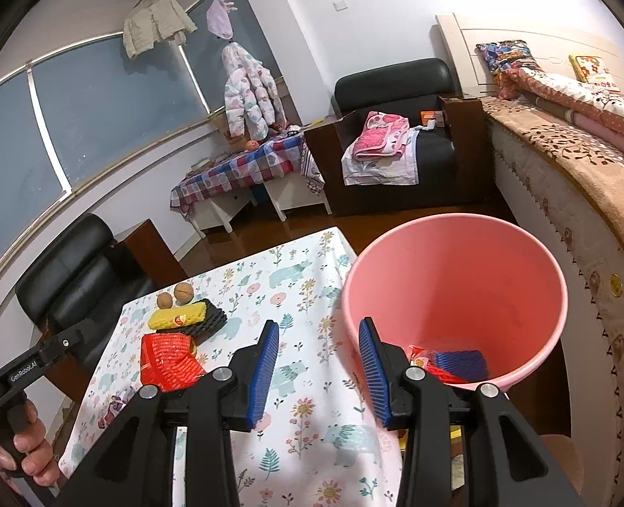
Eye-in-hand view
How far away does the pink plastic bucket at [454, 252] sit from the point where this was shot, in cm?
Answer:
29.5 cm.
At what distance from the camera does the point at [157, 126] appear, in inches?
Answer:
66.6 in.
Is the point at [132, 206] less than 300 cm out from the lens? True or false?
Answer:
True.
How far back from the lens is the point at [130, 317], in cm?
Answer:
45.2 cm.
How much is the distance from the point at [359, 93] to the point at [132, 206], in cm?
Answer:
180.1 cm.
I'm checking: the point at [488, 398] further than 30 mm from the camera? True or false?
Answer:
True.
